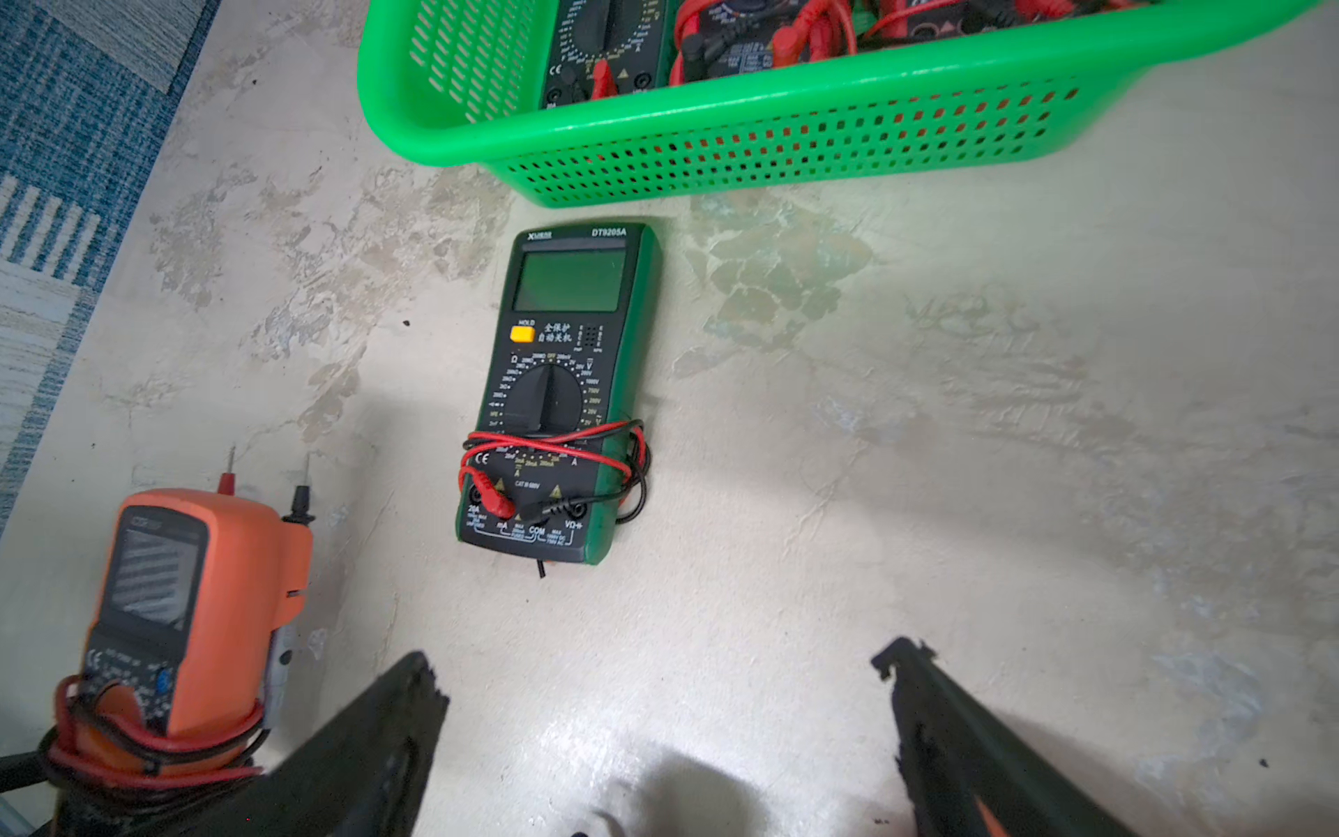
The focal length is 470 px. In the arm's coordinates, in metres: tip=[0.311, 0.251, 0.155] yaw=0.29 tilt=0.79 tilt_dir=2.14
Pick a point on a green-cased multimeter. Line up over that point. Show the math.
Green-cased multimeter: pixel (558, 392)
Where the gripper would land: (742, 618)
Error right in the image ≈ -0.085 m
Error up in the image ≈ 0.101 m
Image right, in the arm's axes = (cos(yaw), sin(yaw)) = (cos(0.29), sin(0.29)) = (0.958, 0.286)
Image up, in the arm's axes = (-sin(yaw), cos(yaw)) = (-0.286, 0.958)
Move = error right * image right + error up * image up = -0.085 * (0.958, 0.286) + 0.101 * (-0.286, 0.958) = (-0.110, 0.072) m
New position = tip + move = (0.311, 0.251) + (-0.110, 0.072) = (0.201, 0.323) m
Distance to move = sqrt((-0.110)^2 + 0.072^2) = 0.131 m
Lined up to begin with (within 0.02 m)? 0.131 >= 0.02, so no
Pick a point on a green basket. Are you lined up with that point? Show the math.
Green basket: pixel (725, 95)
Where the gripper would land: (742, 618)
Error right in the image ≈ 0.013 m (measured parallel to the ground, though from here the point appears left of the landing spot)
Error up in the image ≈ 0.174 m
Image right, in the arm's axes = (cos(yaw), sin(yaw)) = (cos(0.29), sin(0.29)) = (0.958, 0.286)
Image up, in the arm's axes = (-sin(yaw), cos(yaw)) = (-0.286, 0.958)
Move = error right * image right + error up * image up = 0.013 * (0.958, 0.286) + 0.174 * (-0.286, 0.958) = (-0.037, 0.170) m
New position = tip + move = (0.311, 0.251) + (-0.037, 0.170) = (0.274, 0.421) m
Distance to move = sqrt((-0.037)^2 + 0.170^2) = 0.174 m
Lined up (within 0.02 m)? 0.174 >= 0.02, so no
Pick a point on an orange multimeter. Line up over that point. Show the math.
Orange multimeter: pixel (189, 595)
Where the gripper would land: (742, 618)
Error right in the image ≈ -0.217 m
Error up in the image ≈ 0.010 m
Image right, in the arm's axes = (cos(yaw), sin(yaw)) = (cos(0.29), sin(0.29)) = (0.958, 0.286)
Image up, in the arm's axes = (-sin(yaw), cos(yaw)) = (-0.286, 0.958)
Move = error right * image right + error up * image up = -0.217 * (0.958, 0.286) + 0.010 * (-0.286, 0.958) = (-0.211, -0.052) m
New position = tip + move = (0.311, 0.251) + (-0.211, -0.052) = (0.100, 0.199) m
Distance to move = sqrt((-0.211)^2 + (-0.052)^2) = 0.217 m
Lined up to begin with (within 0.02 m)? 0.217 >= 0.02, so no
